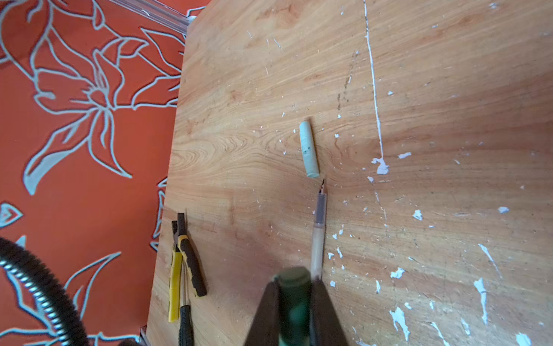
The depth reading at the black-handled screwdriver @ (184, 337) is 0.44 m.
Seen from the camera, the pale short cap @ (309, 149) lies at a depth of 0.26 m.
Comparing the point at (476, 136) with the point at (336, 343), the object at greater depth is the point at (476, 136).
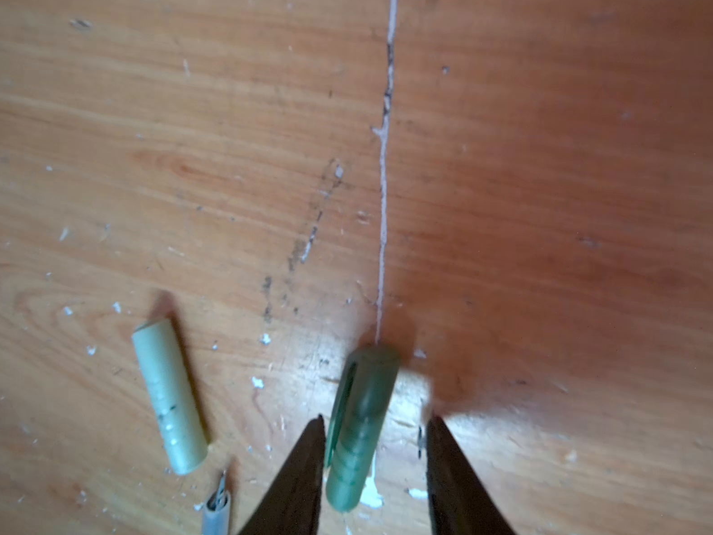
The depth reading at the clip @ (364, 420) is 0.10 m.
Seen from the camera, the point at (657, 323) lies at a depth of 0.08 m.
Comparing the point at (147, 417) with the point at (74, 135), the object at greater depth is the point at (147, 417).
